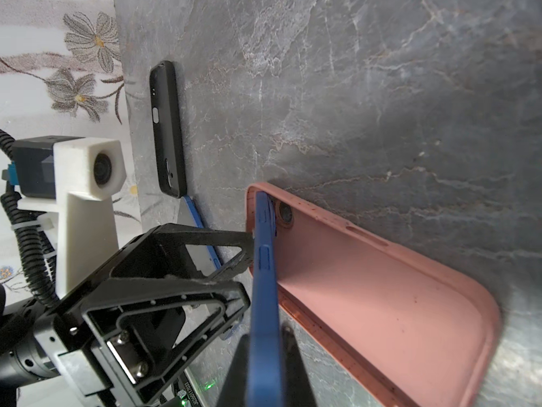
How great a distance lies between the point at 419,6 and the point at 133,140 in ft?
1.808

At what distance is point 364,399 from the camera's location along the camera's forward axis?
15.7cm

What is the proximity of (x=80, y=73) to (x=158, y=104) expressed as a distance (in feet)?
0.979

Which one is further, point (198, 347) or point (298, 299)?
point (298, 299)

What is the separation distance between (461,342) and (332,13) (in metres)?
0.143

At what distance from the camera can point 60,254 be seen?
0.517ft

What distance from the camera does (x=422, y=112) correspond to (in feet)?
0.348

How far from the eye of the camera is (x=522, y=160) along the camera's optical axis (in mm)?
86

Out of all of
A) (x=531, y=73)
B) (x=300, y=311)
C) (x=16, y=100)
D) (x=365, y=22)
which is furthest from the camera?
(x=16, y=100)

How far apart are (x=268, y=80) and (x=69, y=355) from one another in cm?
18.2

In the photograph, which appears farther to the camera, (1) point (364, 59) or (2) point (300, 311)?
(2) point (300, 311)

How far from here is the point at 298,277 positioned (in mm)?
177

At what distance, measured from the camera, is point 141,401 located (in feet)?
0.496

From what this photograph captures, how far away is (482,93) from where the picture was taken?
0.297ft

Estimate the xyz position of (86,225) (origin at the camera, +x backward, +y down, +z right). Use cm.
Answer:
(-16.5, 1.2, -11.2)

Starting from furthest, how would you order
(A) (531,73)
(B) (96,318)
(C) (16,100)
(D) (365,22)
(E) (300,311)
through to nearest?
1. (C) (16,100)
2. (E) (300,311)
3. (B) (96,318)
4. (D) (365,22)
5. (A) (531,73)

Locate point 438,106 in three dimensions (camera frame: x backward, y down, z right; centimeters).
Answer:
(-10.1, -3.3, 6.2)

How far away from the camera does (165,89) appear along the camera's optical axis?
32.1 centimetres

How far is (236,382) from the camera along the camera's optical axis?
7.2 centimetres

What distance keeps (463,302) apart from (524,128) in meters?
0.059

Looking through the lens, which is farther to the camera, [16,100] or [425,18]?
[16,100]

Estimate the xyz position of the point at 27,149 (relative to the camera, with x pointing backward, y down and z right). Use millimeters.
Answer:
(-146, -27, -132)
